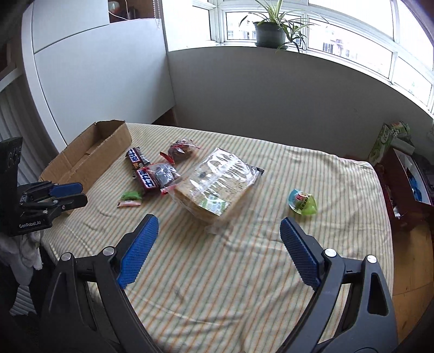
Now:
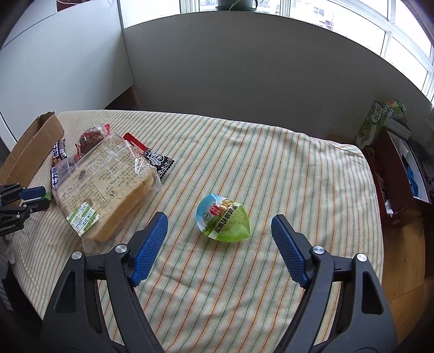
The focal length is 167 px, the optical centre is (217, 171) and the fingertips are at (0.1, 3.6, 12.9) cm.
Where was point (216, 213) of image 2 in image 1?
[300, 199]
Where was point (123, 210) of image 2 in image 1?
[240, 200]
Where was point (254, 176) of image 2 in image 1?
[311, 181]
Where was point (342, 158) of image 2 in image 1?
[359, 171]
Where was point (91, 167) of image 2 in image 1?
[212, 170]
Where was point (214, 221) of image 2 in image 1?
[299, 203]
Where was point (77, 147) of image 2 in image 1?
[166, 155]
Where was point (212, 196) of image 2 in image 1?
[295, 190]
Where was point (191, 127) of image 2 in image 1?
[264, 149]
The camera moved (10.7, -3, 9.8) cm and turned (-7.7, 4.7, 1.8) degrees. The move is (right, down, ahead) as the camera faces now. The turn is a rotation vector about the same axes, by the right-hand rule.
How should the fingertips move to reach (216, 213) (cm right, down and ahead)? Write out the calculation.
Same point in image 1: (300, 199)
Lens distortion: too large to triangulate
Depth by eye ≈ 14.2 cm
Right of the camera = (x − centre x) × depth ÷ focal length = (216 − 217) × 14.2 ÷ 167 = -0.1 cm
Down from the camera = (y − centre y) × depth ÷ focal length = (213 − 171) × 14.2 ÷ 167 = 3.6 cm
From the fingertips = (right, down, depth) − fingertips = (-0.1, 3.6, 14.2) − (0.1, 3.6, 12.9) = (-0.2, 0.0, 1.3) cm
Would the fingertips close on that exact spot? maybe
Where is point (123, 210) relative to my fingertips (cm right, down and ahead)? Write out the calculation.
Same point in image 1: (240, 200)
Lens distortion: too large to triangulate
Depth by eye ≈ 14.1 cm
Right of the camera ≈ -9.2 cm
Down from the camera ≈ 3.8 cm
From the fingertips = (right, down, depth) − fingertips = (-9.2, 3.8, 14.1) − (0.1, 3.6, 12.9) = (-9.3, 0.2, 1.2) cm
Would the fingertips close on that exact spot? no
